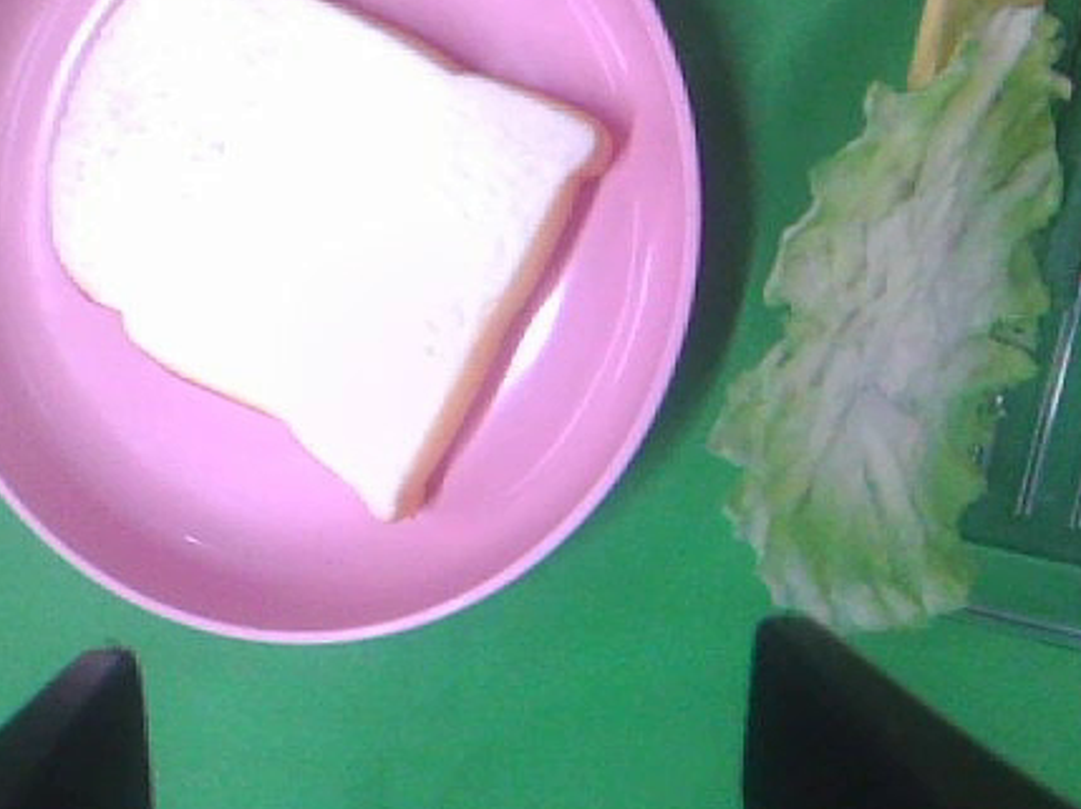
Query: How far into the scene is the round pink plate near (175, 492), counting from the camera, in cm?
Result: About 34.4 cm from the camera.
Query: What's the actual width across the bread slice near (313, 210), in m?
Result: Maybe 0.132 m.
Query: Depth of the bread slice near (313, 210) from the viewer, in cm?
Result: Estimated at 30.5 cm.
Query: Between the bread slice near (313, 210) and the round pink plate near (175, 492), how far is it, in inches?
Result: Just about 3.6 in.
